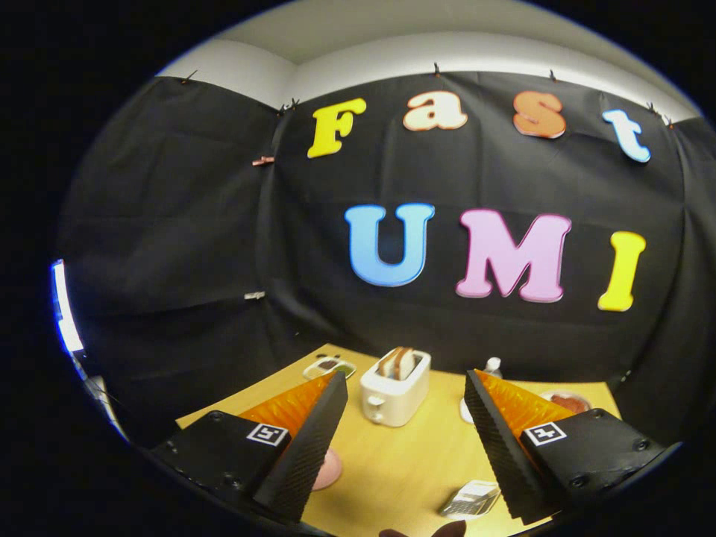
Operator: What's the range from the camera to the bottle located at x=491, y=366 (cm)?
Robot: 49.3 cm
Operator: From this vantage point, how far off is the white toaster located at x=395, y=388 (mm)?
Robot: 477 mm
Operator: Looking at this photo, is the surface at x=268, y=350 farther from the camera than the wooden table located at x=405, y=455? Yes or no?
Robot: Yes
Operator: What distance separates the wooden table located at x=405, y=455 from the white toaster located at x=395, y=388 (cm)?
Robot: 19.5 cm
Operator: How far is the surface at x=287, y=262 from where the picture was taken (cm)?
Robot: 115.8 cm
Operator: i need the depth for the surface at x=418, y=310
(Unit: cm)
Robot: 85.2 cm
